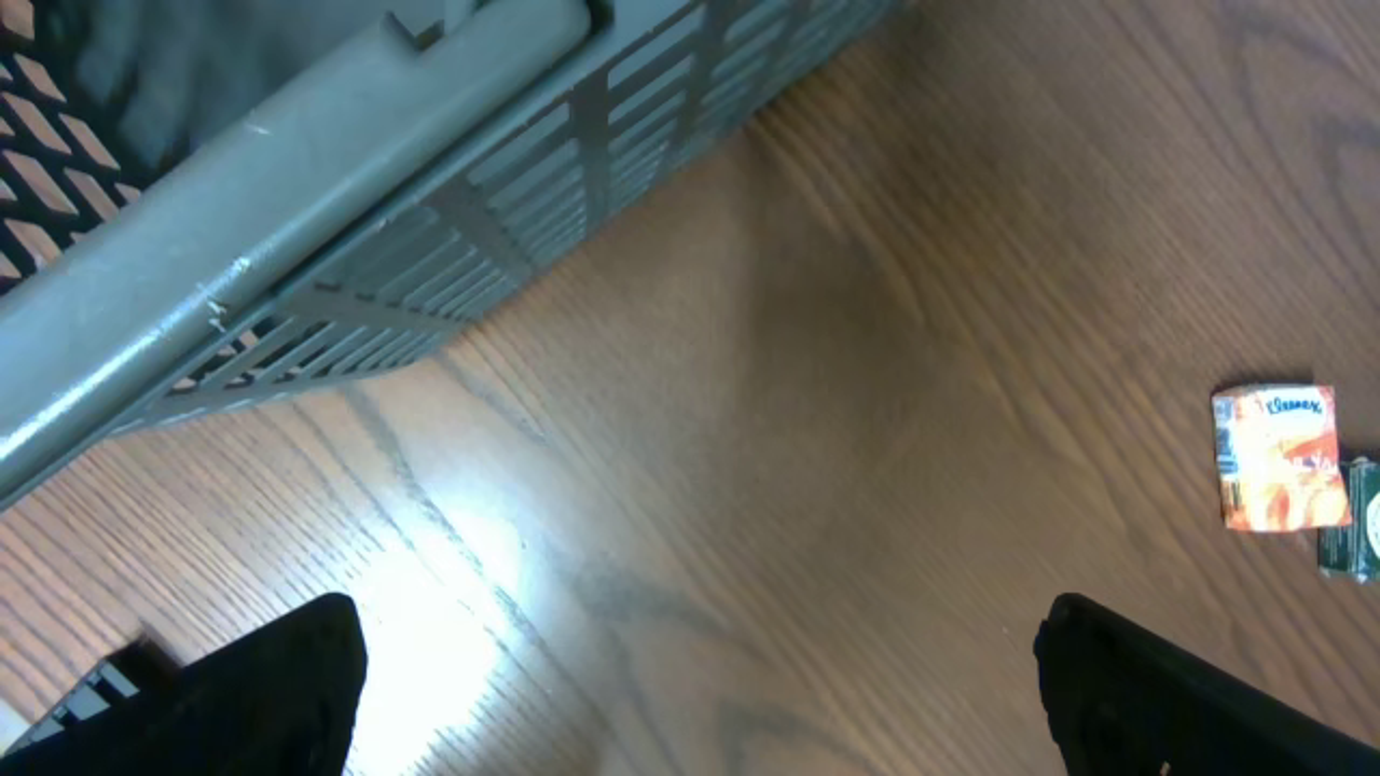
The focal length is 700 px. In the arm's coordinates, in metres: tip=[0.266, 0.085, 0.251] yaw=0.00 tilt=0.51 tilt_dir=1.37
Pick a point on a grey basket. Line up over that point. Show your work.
Grey basket: pixel (371, 205)
Spot straight below the gripper: (635, 478)
Error right in the picture ≈ -0.052 m
Error up in the picture ≈ 0.065 m
Picture right, in the arm's axes = (cos(yaw), sin(yaw)) = (cos(0.00), sin(0.00)) = (1.000, 0.000)
Picture up, in the arm's axes = (-sin(yaw), cos(yaw)) = (0.000, 1.000)
Move = error right × picture right + error up × picture up = -0.052 × (1.000, 0.000) + 0.065 × (0.000, 1.000) = (-0.052, 0.065) m
Target = tip + move = (0.266, 0.085) + (-0.052, 0.065) = (0.214, 0.150) m
Distance to move = √((-0.052)² + 0.065²) = 0.083 m
Lined up before the move (within 0.02 m)? 0.083 ≥ 0.02, so no
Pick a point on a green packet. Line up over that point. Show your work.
Green packet: pixel (1348, 542)
Spot straight below the gripper: (635, 478)
Error right in the picture ≈ 0.379 m
Error up in the picture ≈ -0.032 m
Picture right, in the arm's axes = (cos(yaw), sin(yaw)) = (cos(0.00), sin(0.00)) = (1.000, 0.000)
Picture up, in the arm's axes = (-sin(yaw), cos(yaw)) = (0.000, 1.000)
Move = error right × picture right + error up × picture up = 0.379 × (1.000, 0.000) + (-0.032) × (0.000, 1.000) = (0.379, -0.032) m
Target = tip + move = (0.266, 0.085) + (0.379, -0.032) = (0.645, 0.053) m
Distance to move = √(0.379² + (-0.032)²) = 0.380 m
Lined up before the move (within 0.02 m)? 0.380 ≥ 0.02, so no
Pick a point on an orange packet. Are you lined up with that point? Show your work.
Orange packet: pixel (1277, 419)
Spot straight below the gripper: (635, 478)
Error right in the picture ≈ 0.326 m
Error up in the picture ≈ 0.033 m
Picture right, in the arm's axes = (cos(yaw), sin(yaw)) = (cos(0.00), sin(0.00)) = (1.000, 0.000)
Picture up, in the arm's axes = (-sin(yaw), cos(yaw)) = (0.000, 1.000)
Move = error right × picture right + error up × picture up = 0.326 × (1.000, 0.000) + 0.033 × (0.000, 1.000) = (0.326, 0.033) m
Target = tip + move = (0.266, 0.085) + (0.326, 0.033) = (0.592, 0.118) m
Distance to move = √(0.326² + 0.033²) = 0.328 m
Lined up (within 0.02 m)? 0.328 ≥ 0.02, so no
